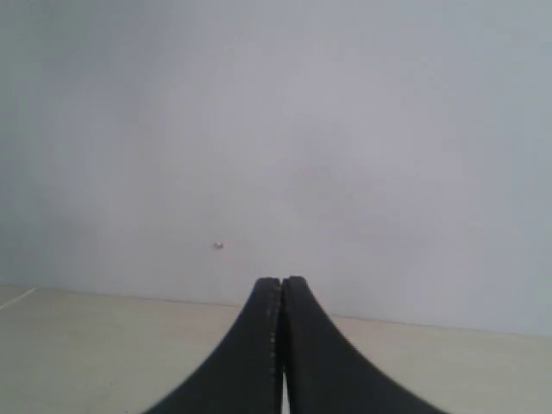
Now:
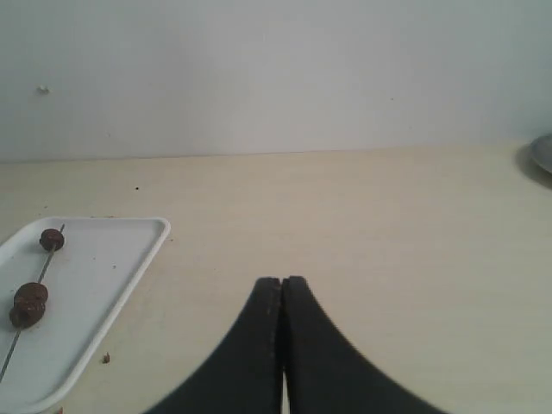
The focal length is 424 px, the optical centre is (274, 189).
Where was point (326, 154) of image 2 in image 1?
[506, 347]
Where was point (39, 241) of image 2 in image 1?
out of view
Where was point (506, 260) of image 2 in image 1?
out of view
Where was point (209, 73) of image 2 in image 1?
[375, 251]
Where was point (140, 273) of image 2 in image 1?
out of view
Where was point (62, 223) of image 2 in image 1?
hidden
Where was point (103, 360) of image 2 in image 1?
out of view
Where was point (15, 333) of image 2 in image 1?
out of view
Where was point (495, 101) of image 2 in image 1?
out of view
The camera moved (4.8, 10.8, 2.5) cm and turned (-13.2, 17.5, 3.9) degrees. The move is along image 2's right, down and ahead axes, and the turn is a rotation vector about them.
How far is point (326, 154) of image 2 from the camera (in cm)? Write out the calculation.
In image 1: (506, 347)
Lens distortion: small
Corrected for the turn = (506, 347) rotated by (13.2, -17.5, -3.9) degrees = (356, 222)
Shift in y = 222 - 154 = 68 px
Pixels from centre = 222 - 189 = 33 px
Depth = (focal length × move down - pixels from centre × move ahead) / shift = (424 × 10.8 - 33 × 2.5) / 68 = (4579.2 - 82.5) / 68 = 4496.7 / 68 = 66.1 cm
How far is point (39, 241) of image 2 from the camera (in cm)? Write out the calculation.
In image 1: out of view, so can't triangulate
Estimated depth ≈ 48.6 cm
